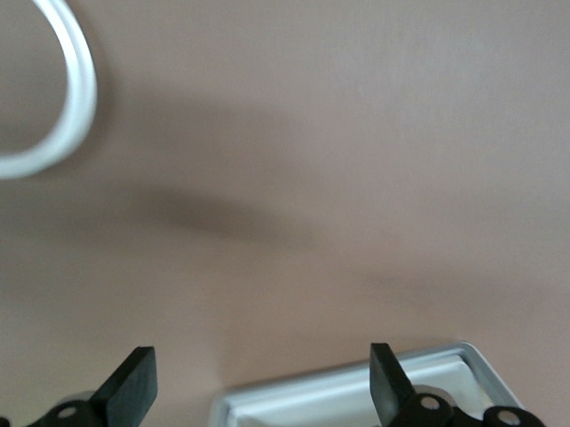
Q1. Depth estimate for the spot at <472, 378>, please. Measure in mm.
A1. 366

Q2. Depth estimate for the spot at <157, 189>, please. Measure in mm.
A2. 319

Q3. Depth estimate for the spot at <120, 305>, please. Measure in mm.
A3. 362

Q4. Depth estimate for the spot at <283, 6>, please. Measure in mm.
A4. 271

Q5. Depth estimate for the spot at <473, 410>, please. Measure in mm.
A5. 359

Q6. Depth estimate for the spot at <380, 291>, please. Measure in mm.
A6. 366

